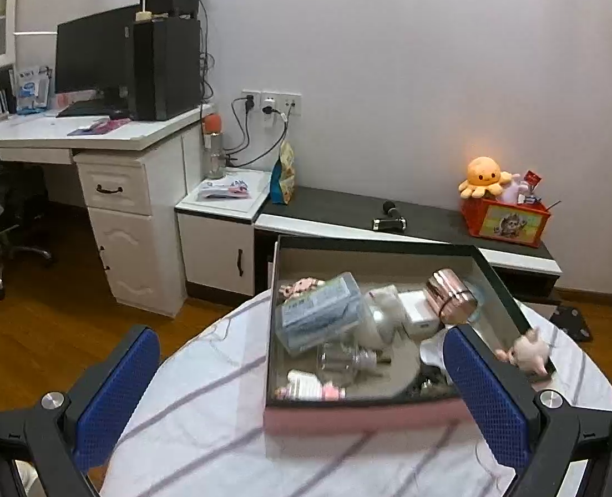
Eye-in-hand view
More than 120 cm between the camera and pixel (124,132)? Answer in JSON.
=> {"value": false}
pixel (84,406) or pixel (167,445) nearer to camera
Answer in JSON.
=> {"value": "pixel (84,406)"}
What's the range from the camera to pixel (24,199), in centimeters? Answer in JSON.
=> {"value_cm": 121.7}
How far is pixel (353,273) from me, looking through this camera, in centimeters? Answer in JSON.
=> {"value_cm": 45.1}
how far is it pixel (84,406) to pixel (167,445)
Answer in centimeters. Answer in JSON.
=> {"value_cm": 22.8}
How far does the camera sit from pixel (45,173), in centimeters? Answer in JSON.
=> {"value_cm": 167.8}
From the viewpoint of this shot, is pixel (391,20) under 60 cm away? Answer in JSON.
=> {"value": false}
